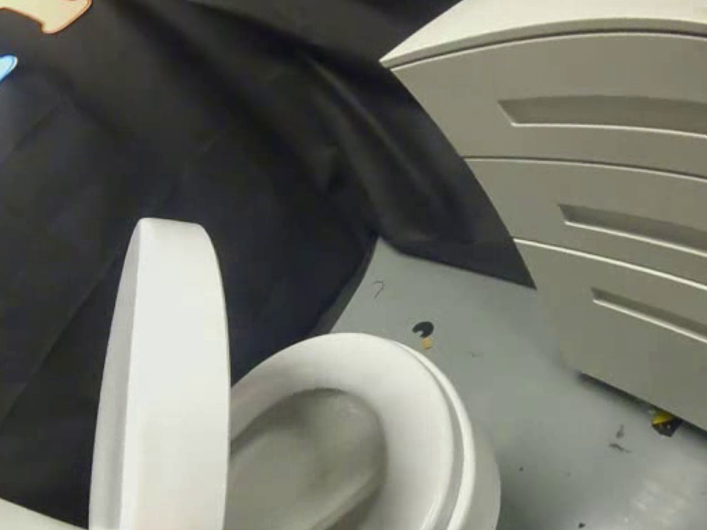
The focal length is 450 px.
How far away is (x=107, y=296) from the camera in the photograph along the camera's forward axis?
976 mm

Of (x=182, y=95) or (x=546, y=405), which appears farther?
(x=182, y=95)

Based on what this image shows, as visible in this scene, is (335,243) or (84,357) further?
(335,243)

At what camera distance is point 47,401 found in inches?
34.63

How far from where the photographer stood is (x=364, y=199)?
1.335 meters

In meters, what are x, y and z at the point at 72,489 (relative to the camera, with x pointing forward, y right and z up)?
(0.893, -0.731, -0.667)

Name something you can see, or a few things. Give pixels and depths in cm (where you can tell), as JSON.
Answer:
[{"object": "grey floor", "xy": [560, 423], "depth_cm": 65.3}, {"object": "lid", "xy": [160, 396]}, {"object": "grey ribbed panel", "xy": [671, 215]}, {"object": "open bowl", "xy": [310, 472]}, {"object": "seat", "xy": [435, 465]}]

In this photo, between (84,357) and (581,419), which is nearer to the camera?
(581,419)

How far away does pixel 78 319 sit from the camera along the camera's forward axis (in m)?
0.933

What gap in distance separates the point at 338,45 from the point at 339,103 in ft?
0.754

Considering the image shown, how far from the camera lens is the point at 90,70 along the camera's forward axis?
3.061ft

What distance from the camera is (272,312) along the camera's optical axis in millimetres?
1230

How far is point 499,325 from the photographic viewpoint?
877 millimetres

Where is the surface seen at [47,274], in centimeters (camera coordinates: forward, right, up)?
(89.3, -70.1, 0.8)

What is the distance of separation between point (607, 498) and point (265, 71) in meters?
1.272

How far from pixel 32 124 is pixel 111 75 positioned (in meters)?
0.245

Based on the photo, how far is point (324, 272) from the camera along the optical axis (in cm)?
132.5

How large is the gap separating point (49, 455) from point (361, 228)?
3.825 ft
